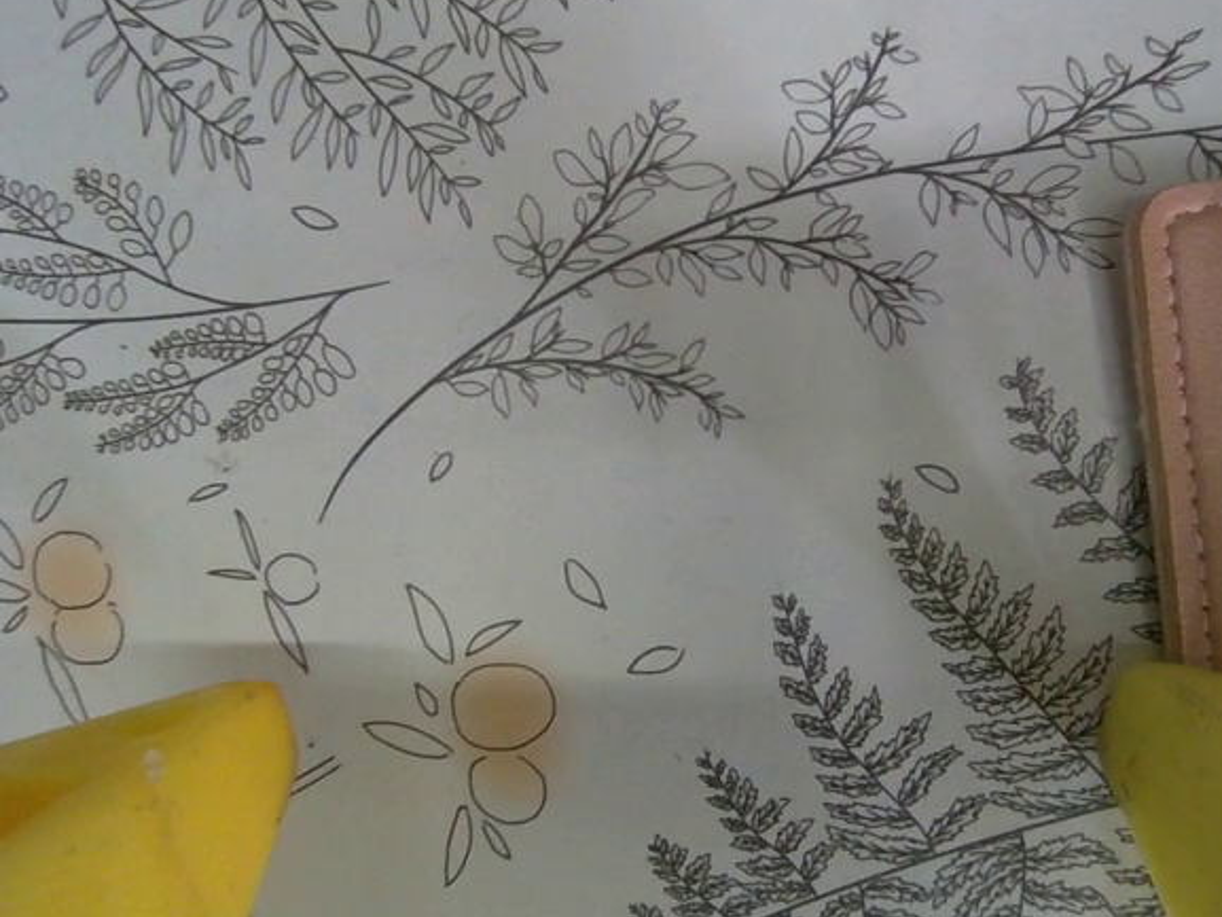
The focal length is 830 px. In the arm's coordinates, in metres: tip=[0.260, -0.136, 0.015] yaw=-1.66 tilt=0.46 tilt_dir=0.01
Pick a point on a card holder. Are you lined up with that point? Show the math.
Card holder: at (1216, 295)
Spot straight below the gripper: (702, 703)
Gap right in the picture ≈ 0.056 m
Gap up in the picture ≈ 0.046 m
Picture right, in the arm's axes = (cos(yaw), sin(yaw)) = (cos(-1.66), sin(-1.66)) = (-0.089, -0.996)
Picture up, in the arm's axes = (-sin(yaw), cos(yaw)) = (0.996, -0.089)
Move = gap right * picture right + gap up * picture up = 0.056 * (-0.089, -0.996) + 0.046 * (0.996, -0.089) = (0.041, -0.060) m
Goal = tip + move = (0.260, -0.136) + (0.041, -0.060) = (0.301, -0.196) m
Distance to move = sqrt(0.041^2 + (-0.060)^2) = 0.073 m
Lined up (within 0.02 m)? 0.073 >= 0.02, so no
